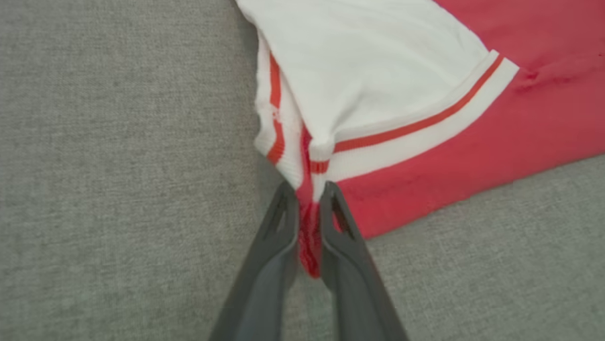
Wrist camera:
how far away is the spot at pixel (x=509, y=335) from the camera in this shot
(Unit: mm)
About 123 millimeters
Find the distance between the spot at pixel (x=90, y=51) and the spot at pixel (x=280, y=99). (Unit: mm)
About 87 millimeters
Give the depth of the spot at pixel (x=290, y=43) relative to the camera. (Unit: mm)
About 142 millimeters
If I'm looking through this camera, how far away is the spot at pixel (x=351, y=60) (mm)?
About 148 millimeters
